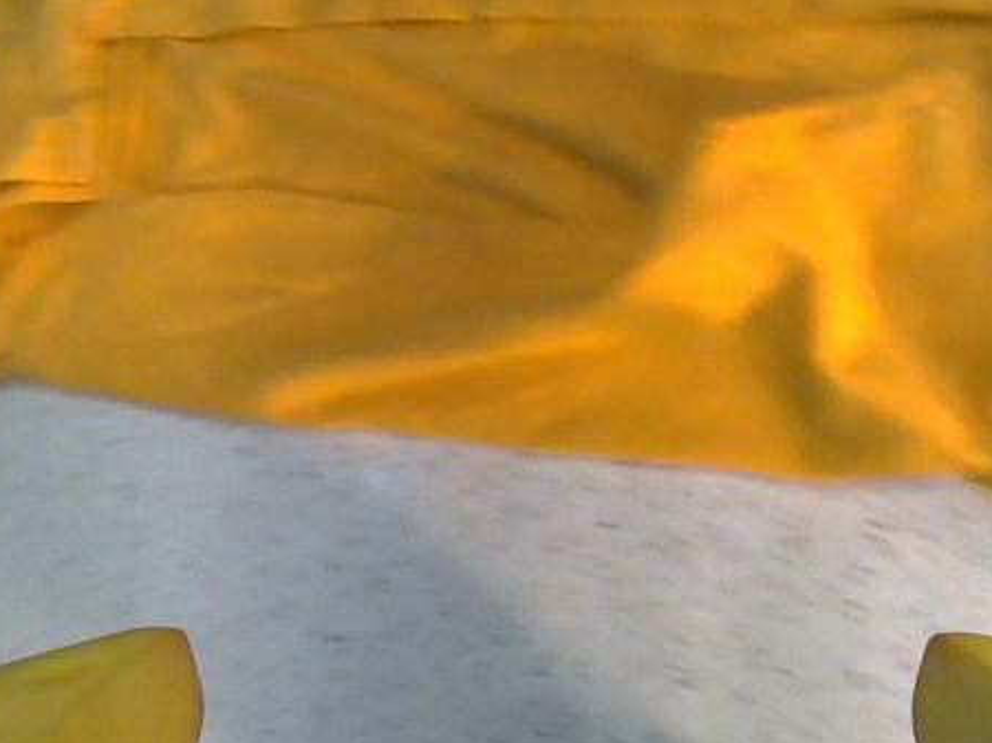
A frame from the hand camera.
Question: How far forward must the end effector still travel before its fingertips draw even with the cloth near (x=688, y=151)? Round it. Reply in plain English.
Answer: It's 7 inches.

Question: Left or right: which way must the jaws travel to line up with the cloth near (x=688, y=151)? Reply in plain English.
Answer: Right, I think.

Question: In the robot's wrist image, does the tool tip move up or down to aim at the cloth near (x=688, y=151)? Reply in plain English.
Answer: Should be up.

